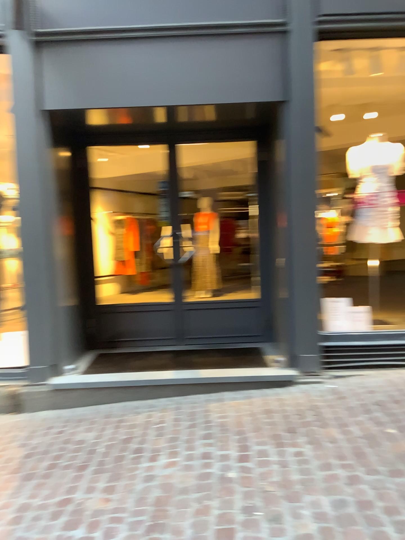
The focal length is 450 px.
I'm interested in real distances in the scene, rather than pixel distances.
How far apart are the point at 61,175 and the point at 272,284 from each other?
2345 millimetres

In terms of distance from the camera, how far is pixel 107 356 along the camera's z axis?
4426 millimetres

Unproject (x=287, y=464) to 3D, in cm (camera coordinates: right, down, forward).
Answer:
(47, 111, 247)

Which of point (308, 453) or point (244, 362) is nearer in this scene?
point (308, 453)

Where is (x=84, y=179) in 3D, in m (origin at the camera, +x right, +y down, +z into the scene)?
(-1.21, -0.88, 4.63)

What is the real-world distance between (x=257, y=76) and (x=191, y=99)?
564mm

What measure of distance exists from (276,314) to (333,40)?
8.58ft

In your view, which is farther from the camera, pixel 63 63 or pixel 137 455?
pixel 63 63

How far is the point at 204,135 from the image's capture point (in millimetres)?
4465

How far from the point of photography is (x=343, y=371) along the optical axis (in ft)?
12.3

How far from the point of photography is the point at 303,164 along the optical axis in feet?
11.9

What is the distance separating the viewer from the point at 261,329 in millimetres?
4758

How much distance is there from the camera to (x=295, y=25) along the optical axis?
3.55 metres

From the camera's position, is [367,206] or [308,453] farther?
[367,206]

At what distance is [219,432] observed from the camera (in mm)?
2957

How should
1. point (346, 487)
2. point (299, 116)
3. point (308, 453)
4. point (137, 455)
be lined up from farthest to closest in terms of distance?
point (299, 116), point (137, 455), point (308, 453), point (346, 487)

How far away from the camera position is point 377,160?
3873 mm

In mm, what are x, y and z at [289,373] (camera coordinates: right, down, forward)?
(729, 912, 3730)

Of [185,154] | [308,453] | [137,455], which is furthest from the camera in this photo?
[185,154]

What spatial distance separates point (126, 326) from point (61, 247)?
1226mm

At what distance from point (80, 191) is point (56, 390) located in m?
1.98

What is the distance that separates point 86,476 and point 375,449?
165 cm

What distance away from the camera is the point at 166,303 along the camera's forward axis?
15.4 ft
